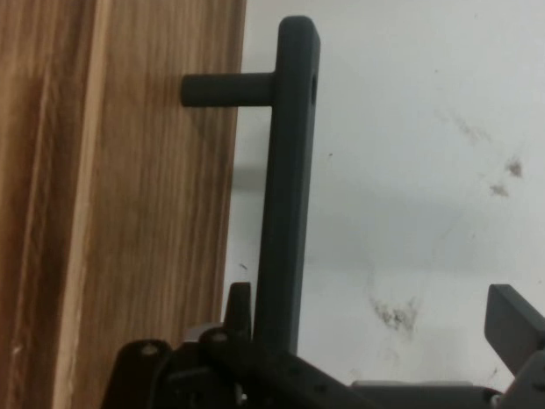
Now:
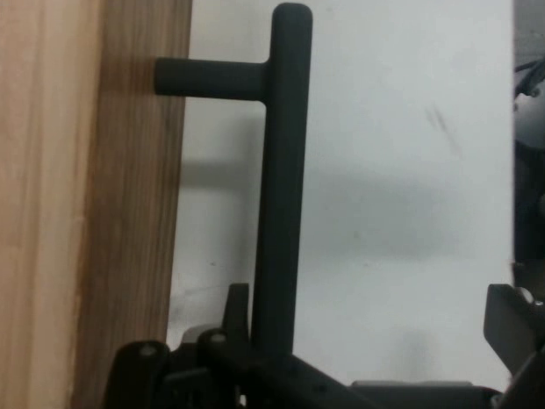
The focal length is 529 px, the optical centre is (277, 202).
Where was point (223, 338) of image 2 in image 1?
on the gripper
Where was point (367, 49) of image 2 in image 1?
out of view
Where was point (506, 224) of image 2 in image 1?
out of view
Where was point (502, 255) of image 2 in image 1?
out of view
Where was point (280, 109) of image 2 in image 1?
moved
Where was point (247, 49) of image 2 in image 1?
out of view
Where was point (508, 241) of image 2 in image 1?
out of view
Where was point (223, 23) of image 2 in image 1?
out of view
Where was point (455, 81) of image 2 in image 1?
out of view
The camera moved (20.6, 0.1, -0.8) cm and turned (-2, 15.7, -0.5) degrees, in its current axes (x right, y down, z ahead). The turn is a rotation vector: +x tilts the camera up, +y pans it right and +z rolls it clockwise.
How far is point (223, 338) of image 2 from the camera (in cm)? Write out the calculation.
Match in image 1: it moves with the camera, so can't triangulate
Estimated depth: about 12.8 cm
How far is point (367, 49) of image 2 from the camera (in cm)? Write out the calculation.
Match in image 1: out of view, so can't triangulate
Estimated depth: about 27.1 cm
